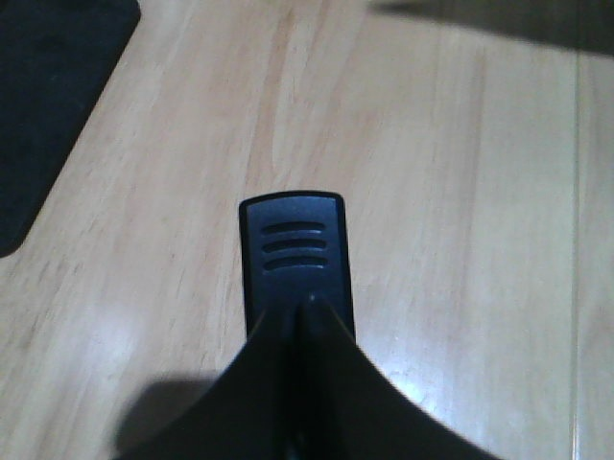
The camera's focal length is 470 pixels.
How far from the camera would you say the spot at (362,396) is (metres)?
0.074 metres.
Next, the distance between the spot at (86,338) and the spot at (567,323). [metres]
0.216 metres.
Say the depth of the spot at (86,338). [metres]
0.222 metres.
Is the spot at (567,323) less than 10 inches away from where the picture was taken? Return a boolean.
True
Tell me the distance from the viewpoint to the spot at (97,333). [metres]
0.223 metres.
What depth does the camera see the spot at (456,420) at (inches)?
7.7 inches.
